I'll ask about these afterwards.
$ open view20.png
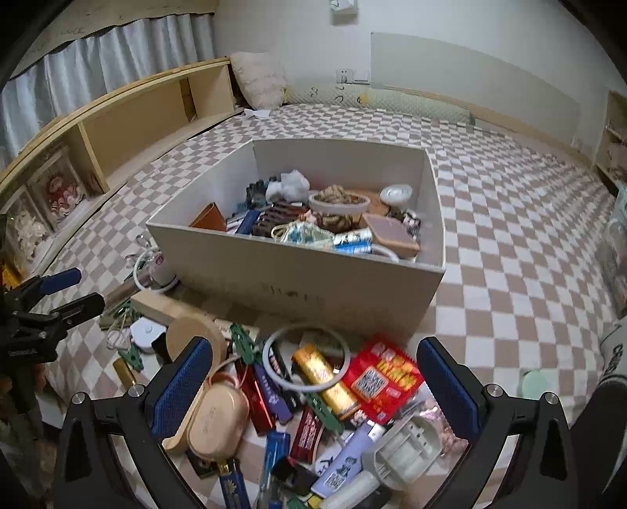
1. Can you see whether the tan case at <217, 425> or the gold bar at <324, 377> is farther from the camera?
The gold bar.
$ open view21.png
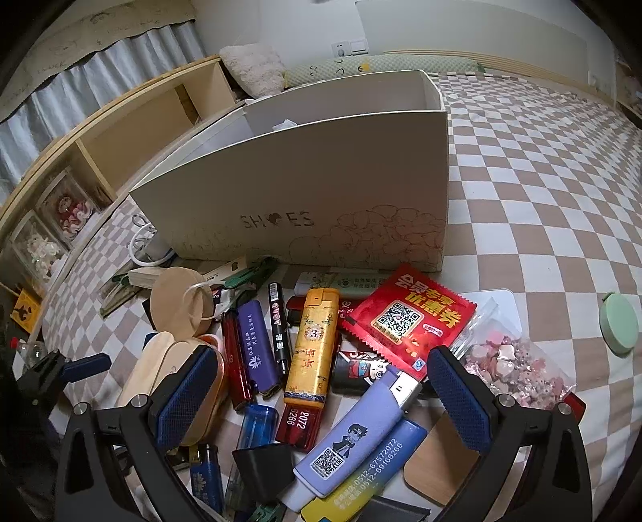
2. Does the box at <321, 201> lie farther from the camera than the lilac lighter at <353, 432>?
Yes.
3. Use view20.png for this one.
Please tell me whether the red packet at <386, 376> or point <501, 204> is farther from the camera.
Point <501, 204>.
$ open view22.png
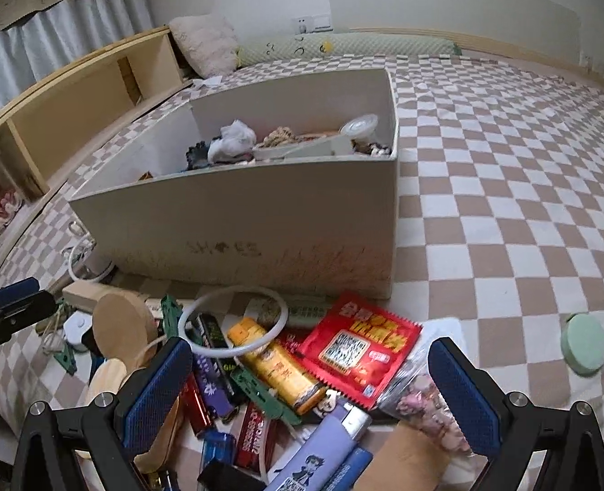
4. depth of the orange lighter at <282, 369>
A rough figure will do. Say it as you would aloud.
Sixteen centimetres.
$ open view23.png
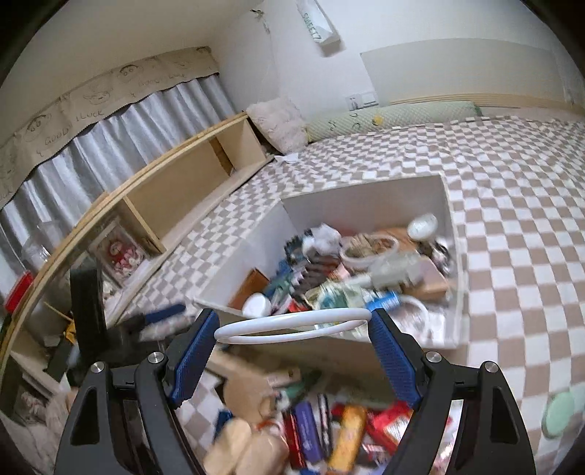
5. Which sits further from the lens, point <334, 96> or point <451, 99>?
Point <334, 96>.
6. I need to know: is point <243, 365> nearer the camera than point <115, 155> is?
Yes.
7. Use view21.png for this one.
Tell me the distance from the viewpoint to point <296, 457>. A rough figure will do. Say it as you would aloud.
Eleven centimetres.
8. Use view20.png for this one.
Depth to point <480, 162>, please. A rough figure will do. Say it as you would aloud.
Fifty-two centimetres.
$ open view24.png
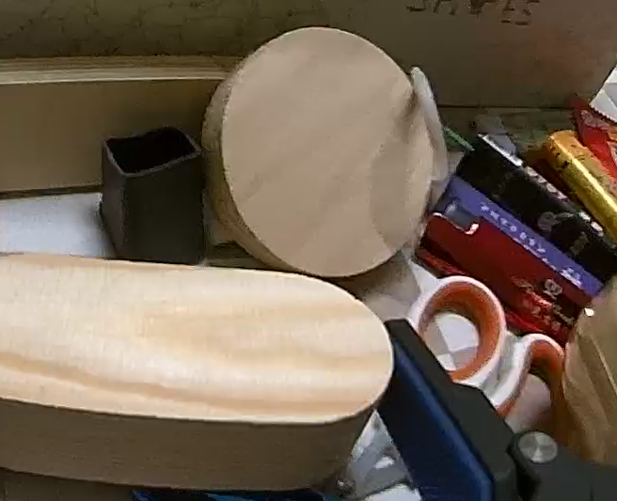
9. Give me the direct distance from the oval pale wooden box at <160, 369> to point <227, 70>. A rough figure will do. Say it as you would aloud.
Nine centimetres.
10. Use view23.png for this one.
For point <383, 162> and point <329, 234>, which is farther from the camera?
Point <383, 162>.
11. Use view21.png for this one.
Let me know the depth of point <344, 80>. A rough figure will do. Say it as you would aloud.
Twenty-seven centimetres.
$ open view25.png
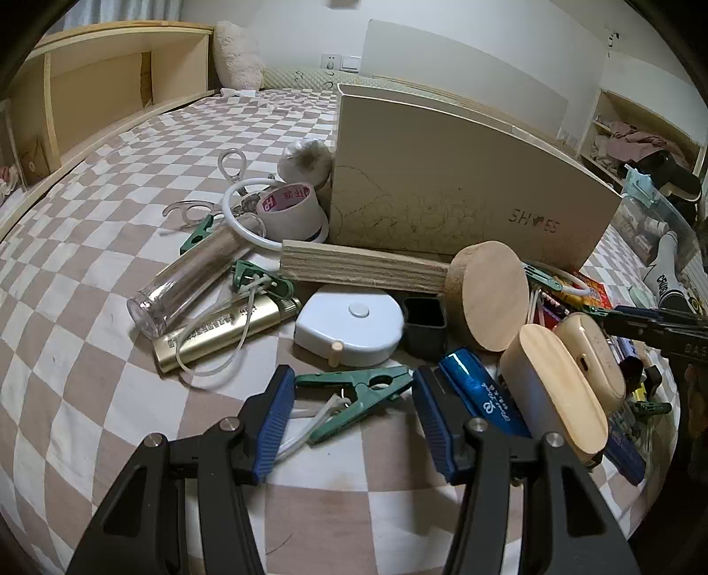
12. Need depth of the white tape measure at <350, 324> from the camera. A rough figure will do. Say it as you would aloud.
Thirteen centimetres.
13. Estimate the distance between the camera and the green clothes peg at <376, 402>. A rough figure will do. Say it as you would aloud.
Eleven centimetres.
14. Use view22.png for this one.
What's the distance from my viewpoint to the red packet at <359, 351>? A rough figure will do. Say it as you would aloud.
Sixteen centimetres.
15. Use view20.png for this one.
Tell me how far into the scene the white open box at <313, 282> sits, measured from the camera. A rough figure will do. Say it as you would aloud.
Twenty centimetres.
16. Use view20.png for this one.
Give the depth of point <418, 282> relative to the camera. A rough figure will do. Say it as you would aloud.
Sixteen centimetres.
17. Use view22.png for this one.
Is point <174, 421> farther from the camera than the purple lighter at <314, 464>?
Yes.
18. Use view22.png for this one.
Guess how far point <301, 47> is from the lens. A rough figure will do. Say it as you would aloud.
Ninety-one centimetres.
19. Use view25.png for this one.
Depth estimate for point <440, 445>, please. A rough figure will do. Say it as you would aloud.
Seven centimetres.
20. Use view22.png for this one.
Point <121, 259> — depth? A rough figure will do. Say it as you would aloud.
Twenty-six centimetres.
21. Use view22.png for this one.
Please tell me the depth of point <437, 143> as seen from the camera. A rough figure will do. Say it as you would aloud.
Thirty-five centimetres.
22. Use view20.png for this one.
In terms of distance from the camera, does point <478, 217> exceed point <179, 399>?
Yes.
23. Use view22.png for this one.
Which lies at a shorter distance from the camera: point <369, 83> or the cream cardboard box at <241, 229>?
The cream cardboard box at <241, 229>.
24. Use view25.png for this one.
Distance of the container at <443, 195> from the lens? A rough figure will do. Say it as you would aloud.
Eighteen centimetres.
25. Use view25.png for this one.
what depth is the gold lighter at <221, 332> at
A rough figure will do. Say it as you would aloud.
Twelve centimetres.
